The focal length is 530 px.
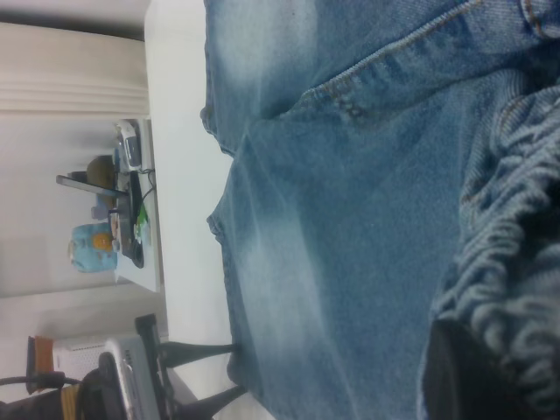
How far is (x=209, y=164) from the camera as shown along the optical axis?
0.610m

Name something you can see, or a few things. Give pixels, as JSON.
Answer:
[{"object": "ruched waistband", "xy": [515, 263]}]

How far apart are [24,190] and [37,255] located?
0.376 m

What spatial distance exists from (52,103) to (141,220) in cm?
88.4

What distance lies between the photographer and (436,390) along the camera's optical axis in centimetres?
11.6

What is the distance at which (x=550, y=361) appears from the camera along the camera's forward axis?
0.106 meters

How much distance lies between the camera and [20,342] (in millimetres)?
3005

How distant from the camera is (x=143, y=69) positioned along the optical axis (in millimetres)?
1011

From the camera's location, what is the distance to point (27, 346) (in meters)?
3.015

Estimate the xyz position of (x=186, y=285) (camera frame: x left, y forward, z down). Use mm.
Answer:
(129, 779, 103)

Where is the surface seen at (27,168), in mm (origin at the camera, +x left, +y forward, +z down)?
(1249, 2707, -237)

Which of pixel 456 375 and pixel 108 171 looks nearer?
pixel 456 375

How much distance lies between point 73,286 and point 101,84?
7.862ft

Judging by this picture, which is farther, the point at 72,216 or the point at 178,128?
the point at 72,216

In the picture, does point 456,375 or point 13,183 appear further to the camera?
point 13,183

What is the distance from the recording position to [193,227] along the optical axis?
0.711 metres

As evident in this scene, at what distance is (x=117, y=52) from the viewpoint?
3.263ft

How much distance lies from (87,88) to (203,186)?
1.501ft
